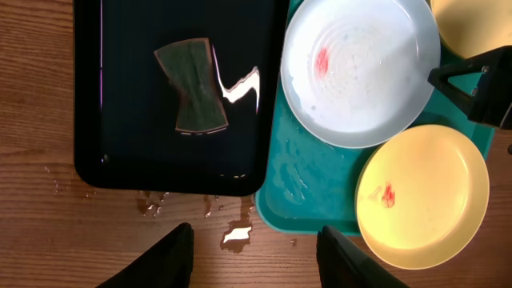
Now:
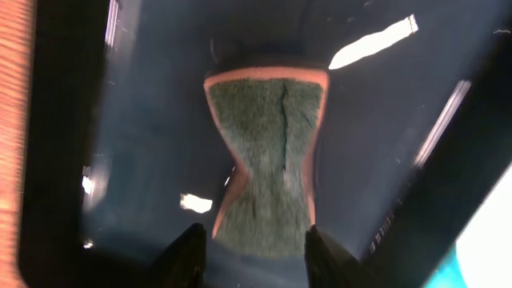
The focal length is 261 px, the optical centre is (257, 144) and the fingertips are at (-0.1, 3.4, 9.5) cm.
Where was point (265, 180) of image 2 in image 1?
[191, 88]
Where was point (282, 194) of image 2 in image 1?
[202, 96]
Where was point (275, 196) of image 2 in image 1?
[199, 96]
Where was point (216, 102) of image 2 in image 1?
[161, 58]
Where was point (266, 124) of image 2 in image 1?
[185, 62]
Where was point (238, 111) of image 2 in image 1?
[172, 57]
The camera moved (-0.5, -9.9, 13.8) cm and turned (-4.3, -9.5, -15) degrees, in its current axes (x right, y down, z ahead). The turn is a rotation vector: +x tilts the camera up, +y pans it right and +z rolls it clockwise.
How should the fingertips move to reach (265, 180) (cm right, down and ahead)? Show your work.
Same point in image 1: (191, 88)
Lens distortion: small
Corrected for the turn = (191, 88) rotated by (4.3, 9.5, 15) degrees = (253, 59)
Parallax in y = 59 − 180 = -121 px
Pixels from centre = 59 − 144 = -85 px
Depth = (focal length × move down − pixels from centre × move ahead) ÷ parallax = (261 × (-9.9) − (-85) × 13.8) ÷ (-121) = (-2583.9 − (-1173)) ÷ (-121) = -1410.9 ÷ (-121) = 11.7 cm
Right of the camera = (x − centre x) × depth ÷ focal length = (265 − 257) × 11.7 ÷ 261 = 0.4 cm
Down from the camera = (y − centre y) × depth ÷ focal length = (180 − 144) × 11.7 ÷ 261 = 1.6 cm
From the fingertips = (right, down, depth) − fingertips = (0.4, 1.6, 11.7) − (-0.1, 3.4, 9.5) = (0.5, -1.8, 2.2) cm
Between the fingers? no
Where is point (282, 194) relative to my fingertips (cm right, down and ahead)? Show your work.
Same point in image 1: (202, 96)
Lens distortion: small
Corrected for the turn = (202, 96) rotated by (4.3, 9.5, 15) degrees = (262, 70)
Parallax in y = 70 − 194 = -124 px
Pixels from centre = 70 − 144 = -74 px
Depth = (focal length × move down − pixels from centre × move ahead) ÷ parallax = (261 × (-9.9) − (-74) × 13.8) ÷ (-124) = (-2583.9 − (-1021.2)) ÷ (-124) = -1562.7 ÷ (-124) = 12.6 cm
Right of the camera = (x − centre x) × depth ÷ focal length = (282 − 257) × 12.6 ÷ 261 = 1.2 cm
Down from the camera = (y − centre y) × depth ÷ focal length = (194 − 144) × 12.6 ÷ 261 = 2.4 cm
From the fingertips = (right, down, depth) − fingertips = (1.2, 2.4, 12.6) − (-0.1, 3.4, 9.5) = (1.3, -1.0, 3.1) cm
Between the fingers? no
